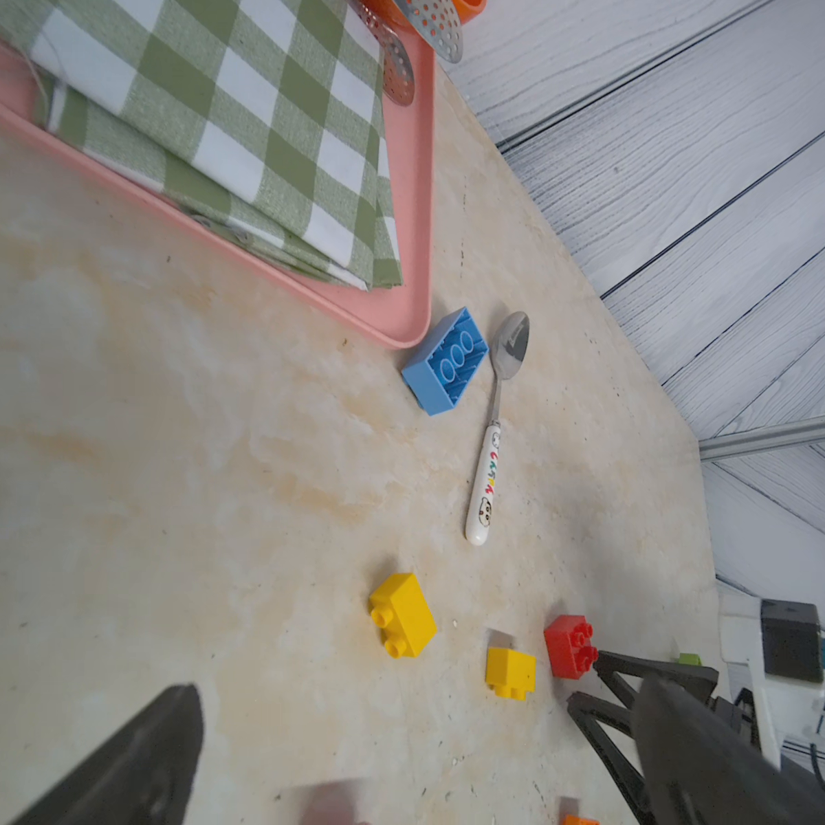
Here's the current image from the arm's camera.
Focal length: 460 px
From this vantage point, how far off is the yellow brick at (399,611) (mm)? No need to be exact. 218
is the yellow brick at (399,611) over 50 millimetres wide no
